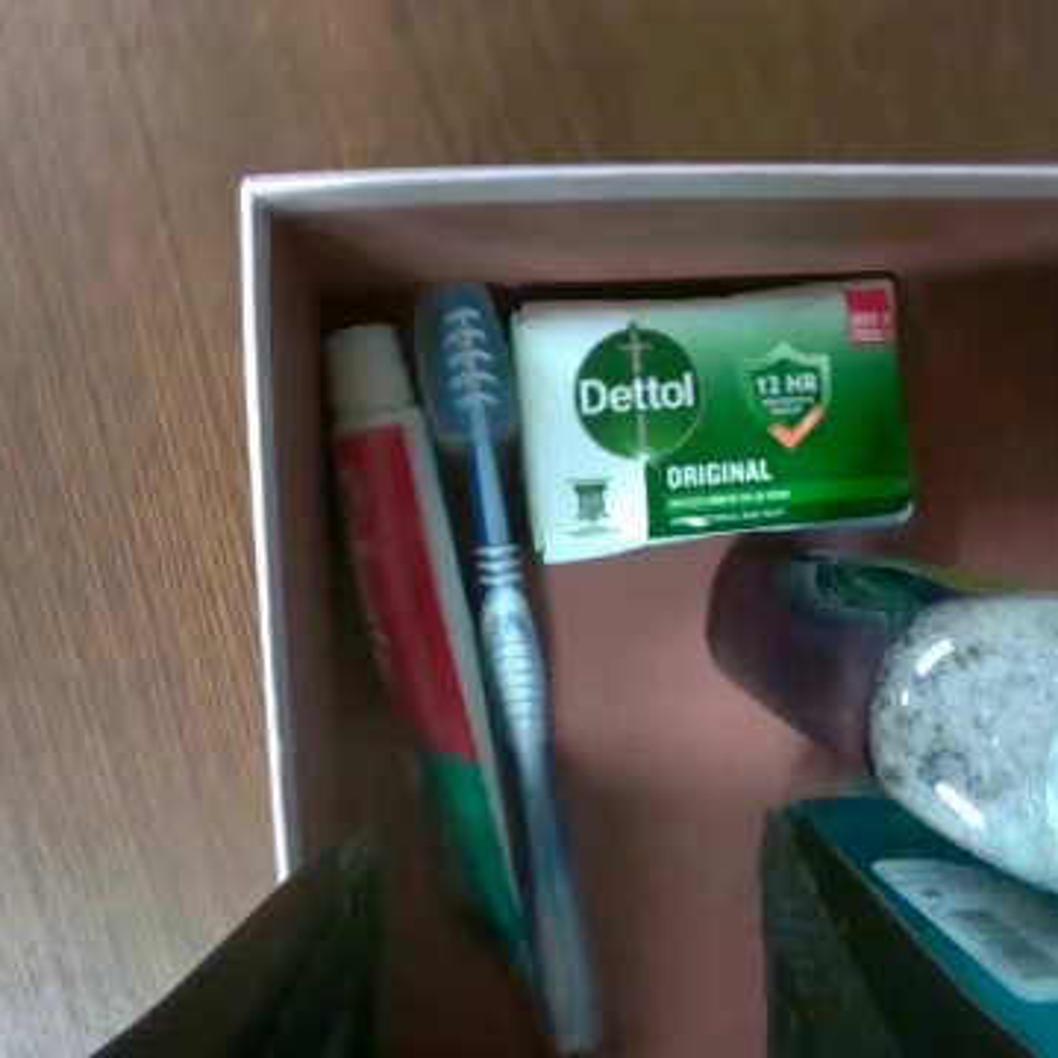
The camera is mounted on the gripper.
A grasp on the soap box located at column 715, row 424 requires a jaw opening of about 2.0 inches.
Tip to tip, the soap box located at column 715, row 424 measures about 3.4 inches.
